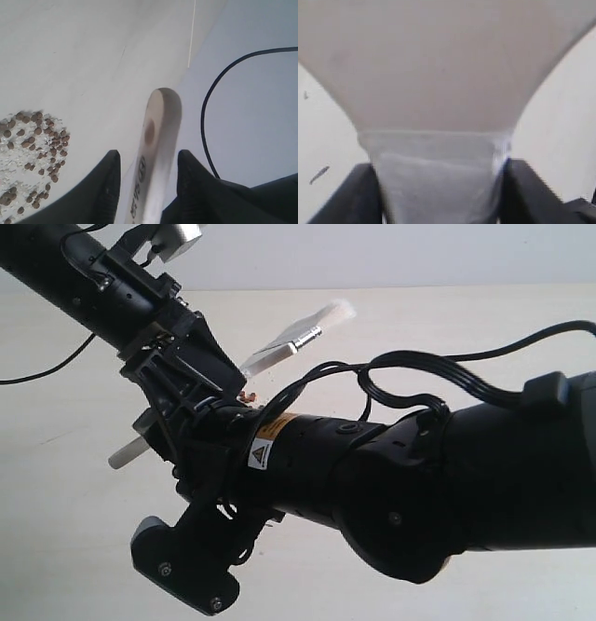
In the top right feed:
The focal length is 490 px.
Prompt: Judge whether the paint brush located at (435,40) lies more than 0.04 m away from the camera.
Response: Yes

Prompt: From the camera, how far is the spot at pixel (397,40) (m)? Reply in plain English.
Response: About 0.095 m from the camera.

Prompt: From the camera's viewpoint, is the spot at pixel (328,176) closer in than the spot at pixel (368,113)?
Response: No

Prompt: Measure how far the paint brush located at (435,40) and the spot at pixel (481,128) are from each other. (in m) Reply in plain English.
Response: Straight line: 0.020 m.

Prompt: Depth estimate for the spot at pixel (481,128), please. (in m) Reply in plain English.
Response: About 0.099 m from the camera.

